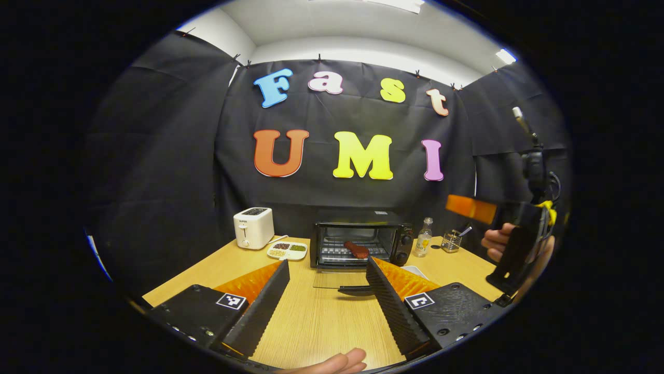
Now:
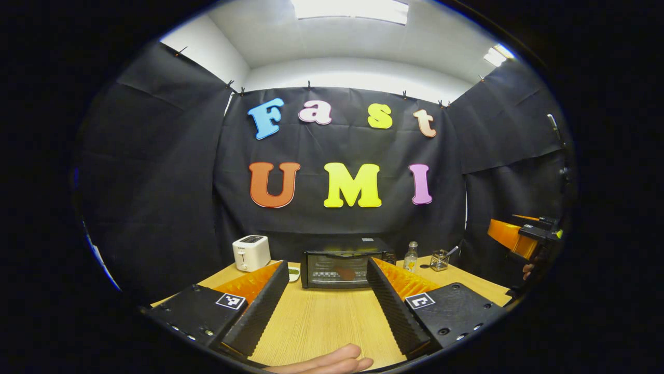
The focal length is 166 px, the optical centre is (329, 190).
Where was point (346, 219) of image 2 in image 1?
[357, 191]
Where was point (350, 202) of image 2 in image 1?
[361, 173]
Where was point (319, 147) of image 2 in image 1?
[330, 116]
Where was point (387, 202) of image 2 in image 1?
[398, 175]
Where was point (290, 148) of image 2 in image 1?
[298, 116]
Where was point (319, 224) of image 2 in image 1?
[328, 195]
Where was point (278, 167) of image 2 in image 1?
[285, 134]
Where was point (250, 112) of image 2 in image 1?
[256, 82]
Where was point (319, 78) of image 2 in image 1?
[330, 53]
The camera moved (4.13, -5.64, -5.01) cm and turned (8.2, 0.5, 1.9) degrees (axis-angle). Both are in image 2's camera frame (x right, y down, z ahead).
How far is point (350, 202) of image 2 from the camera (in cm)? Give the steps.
In image 1: (361, 173)
Lens distortion: small
Without the rotation = (361, 173) rotated by (-8.2, -0.5, -1.9) degrees = (359, 196)
Shift in x = 359 - 350 = 9 px, too small to triangulate
Depth ≈ 91.8 cm
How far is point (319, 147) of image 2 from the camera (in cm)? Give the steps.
In image 1: (330, 116)
Lens distortion: too large to triangulate
Depth ≈ 96.8 cm
